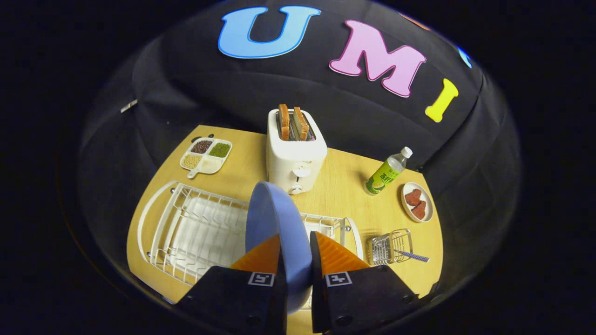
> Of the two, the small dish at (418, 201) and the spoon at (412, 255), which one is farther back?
small dish
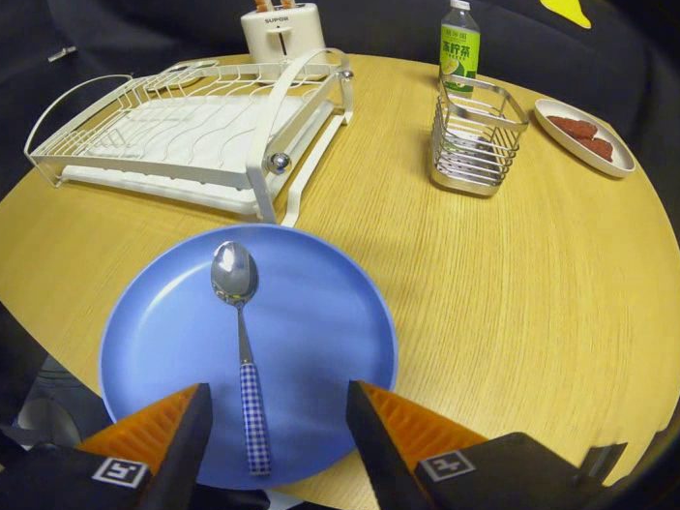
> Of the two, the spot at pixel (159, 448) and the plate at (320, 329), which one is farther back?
plate at (320, 329)
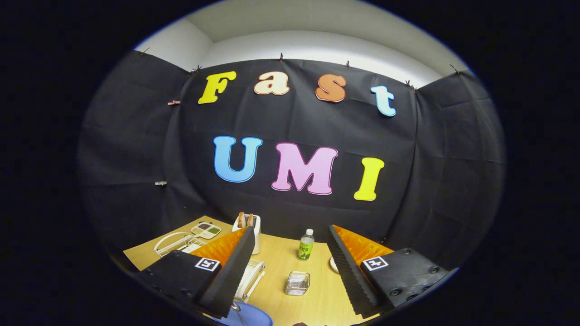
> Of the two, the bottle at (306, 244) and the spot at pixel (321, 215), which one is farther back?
spot at pixel (321, 215)
